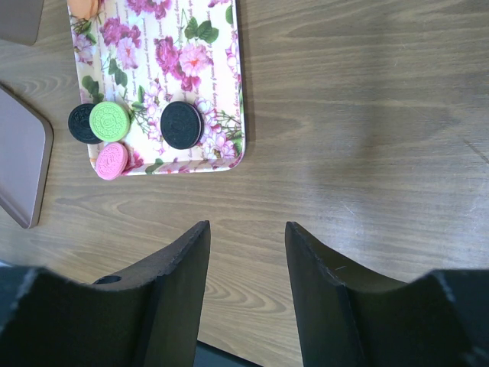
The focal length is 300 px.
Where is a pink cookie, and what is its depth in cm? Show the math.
Pixel: (111, 164)
Endpoints: (103, 178), (120, 143)
Size in the image = √((120 - 103)² + (178 - 143)²) = 39 px
Physical size ≈ 4.4 cm
Depth = focal length · physical size / size in the image = 300 · 4.4 / 39 = 33.8 cm
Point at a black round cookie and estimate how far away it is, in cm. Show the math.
Pixel: (182, 129)
Endpoints: (181, 102), (181, 149)
Size in the image = 149 - 102 = 47 px
Physical size ≈ 4.5 cm
Depth = focal length · physical size / size in the image = 300 · 4.5 / 47 = 28.7 cm
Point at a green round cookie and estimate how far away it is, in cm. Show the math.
Pixel: (109, 118)
Endpoints: (89, 121), (129, 121)
Size in the image = 129 - 89 = 40 px
Physical size ≈ 4.6 cm
Depth = focal length · physical size / size in the image = 300 · 4.6 / 40 = 34.5 cm
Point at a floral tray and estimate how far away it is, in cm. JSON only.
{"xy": [148, 53], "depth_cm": 30.5}
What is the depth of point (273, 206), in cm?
27.2
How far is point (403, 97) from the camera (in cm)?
21.1
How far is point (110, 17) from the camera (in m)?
0.324
